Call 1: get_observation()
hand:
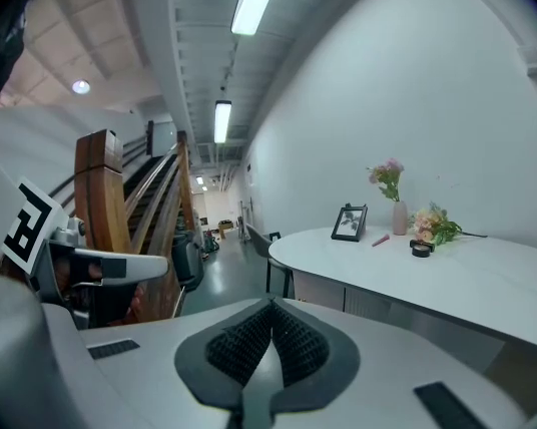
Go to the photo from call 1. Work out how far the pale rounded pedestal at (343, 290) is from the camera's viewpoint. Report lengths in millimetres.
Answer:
384 mm.
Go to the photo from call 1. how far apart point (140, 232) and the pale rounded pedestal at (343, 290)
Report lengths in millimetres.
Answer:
1107 mm.
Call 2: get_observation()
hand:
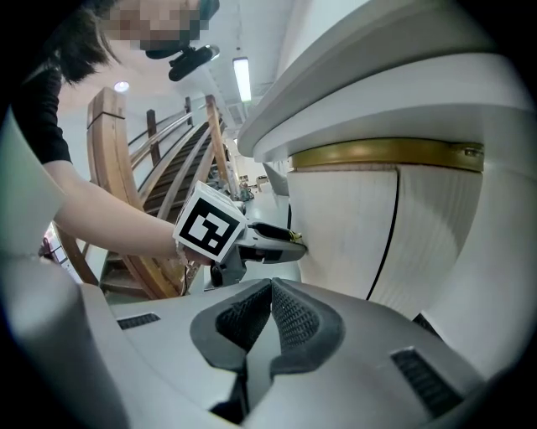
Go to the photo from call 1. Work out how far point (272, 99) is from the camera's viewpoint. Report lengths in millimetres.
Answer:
1868 mm.
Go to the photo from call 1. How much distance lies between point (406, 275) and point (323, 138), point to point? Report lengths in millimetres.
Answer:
1123 mm.
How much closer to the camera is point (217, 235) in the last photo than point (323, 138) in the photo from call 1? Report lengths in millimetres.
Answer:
947 mm.
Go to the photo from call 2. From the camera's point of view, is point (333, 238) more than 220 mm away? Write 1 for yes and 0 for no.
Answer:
0
